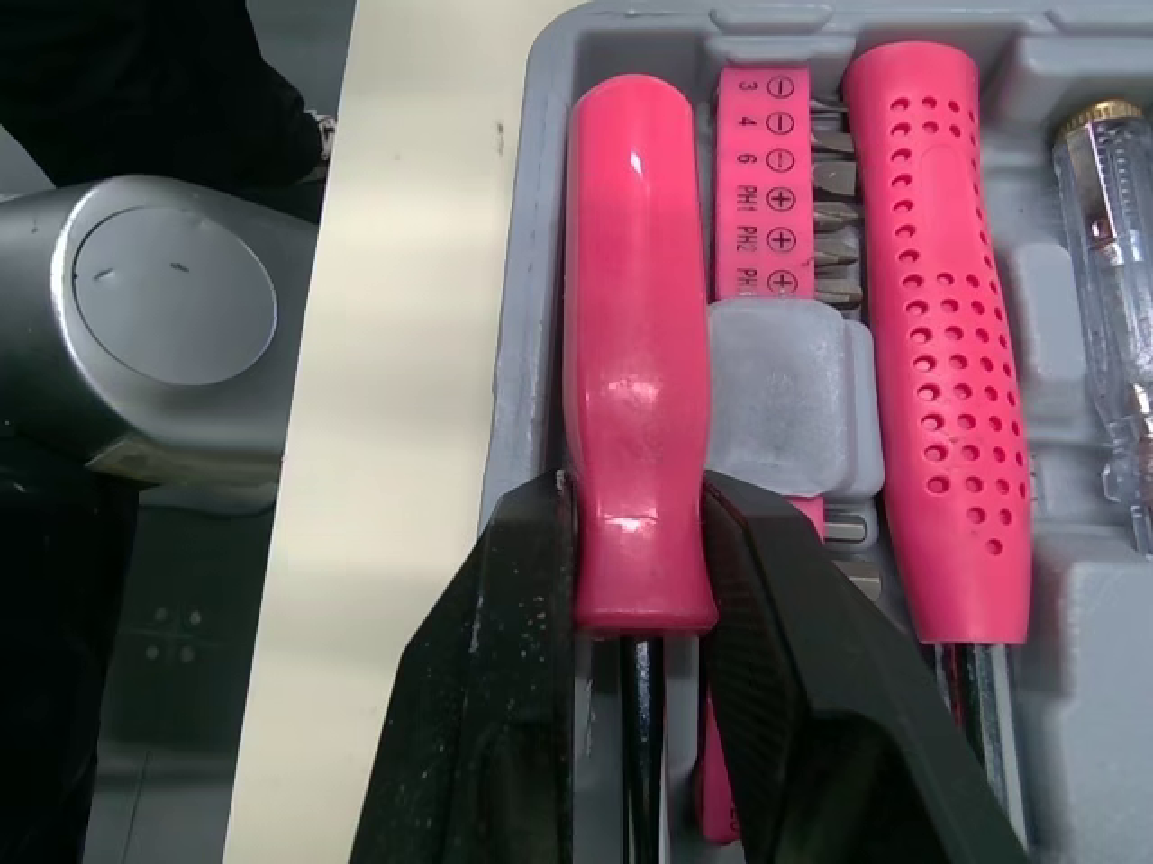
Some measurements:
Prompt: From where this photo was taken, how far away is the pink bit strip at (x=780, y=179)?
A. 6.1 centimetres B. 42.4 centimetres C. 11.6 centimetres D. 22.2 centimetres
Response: C

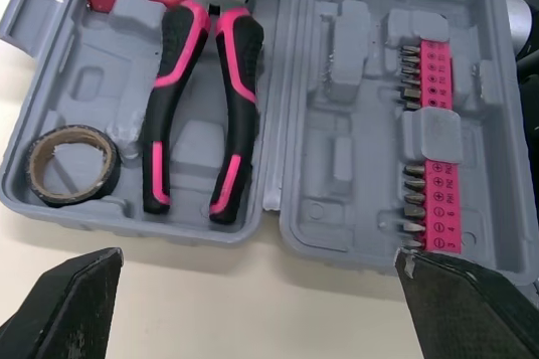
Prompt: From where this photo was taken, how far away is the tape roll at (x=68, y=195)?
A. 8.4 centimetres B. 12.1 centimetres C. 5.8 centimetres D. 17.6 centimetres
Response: D

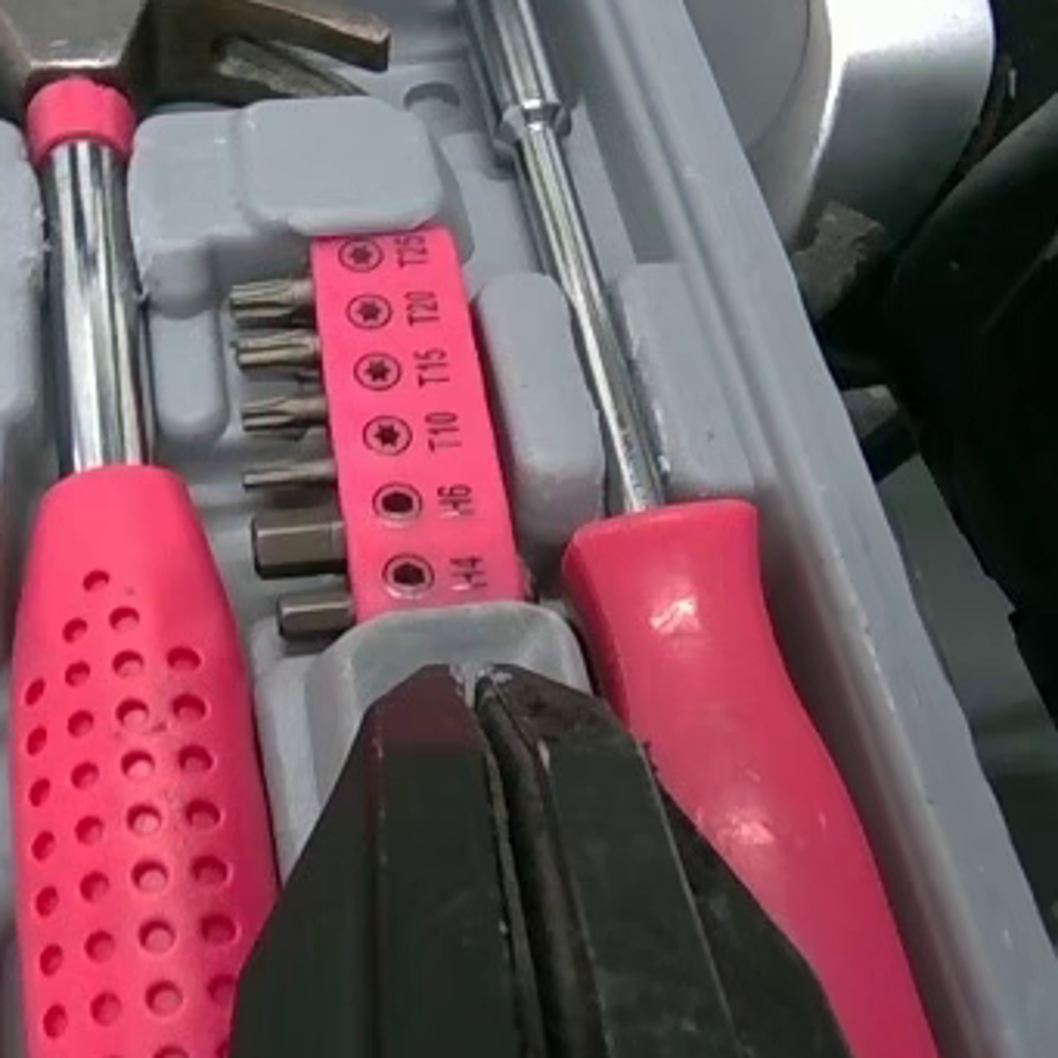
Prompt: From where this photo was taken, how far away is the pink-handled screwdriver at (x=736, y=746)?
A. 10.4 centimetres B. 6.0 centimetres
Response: A

